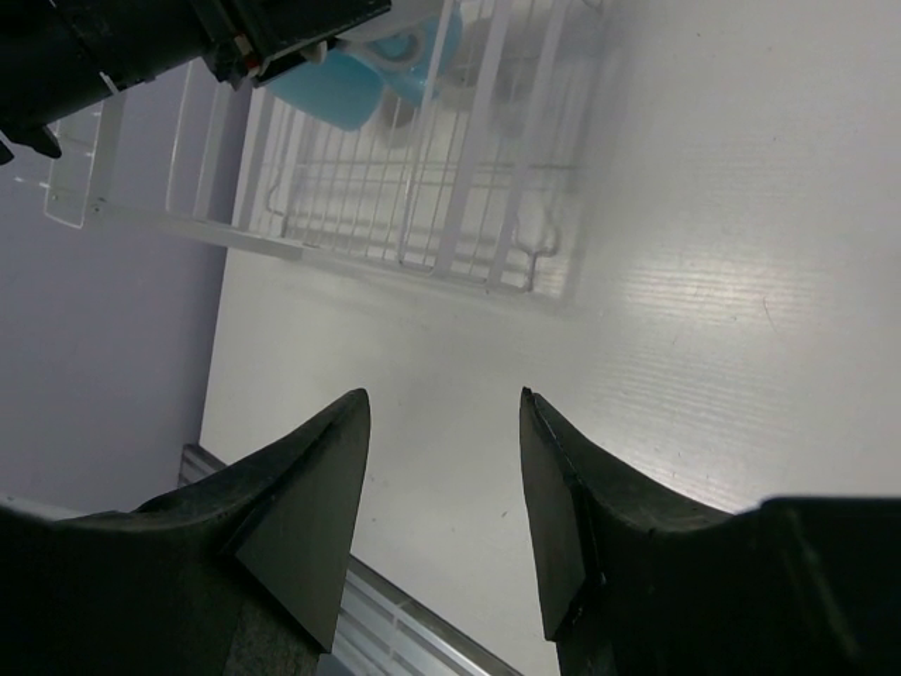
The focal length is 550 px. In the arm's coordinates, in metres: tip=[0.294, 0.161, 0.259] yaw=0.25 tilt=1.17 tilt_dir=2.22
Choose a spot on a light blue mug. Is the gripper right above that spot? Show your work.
Light blue mug: at (331, 92)
Going straight down, the gripper lands at: (736, 408)
Error right in the picture ≈ -0.286 m
Error up in the picture ≈ 0.278 m
Picture right, in the arm's axes = (cos(yaw), sin(yaw)) = (cos(0.25), sin(0.25)) = (0.969, 0.247)
Picture up, in the arm's axes = (-sin(yaw), cos(yaw)) = (-0.247, 0.969)
Move = error right × picture right + error up × picture up = -0.286 × (0.969, 0.247) + 0.278 × (-0.247, 0.969) = (-0.346, 0.199) m
New position = tip + move = (0.294, 0.161) + (-0.346, 0.199) = (-0.052, 0.360) m
Distance to move = √((-0.346)² + 0.199²) = 0.399 m
Lined up (within 0.02 m)? 0.399 ≥ 0.02, so no
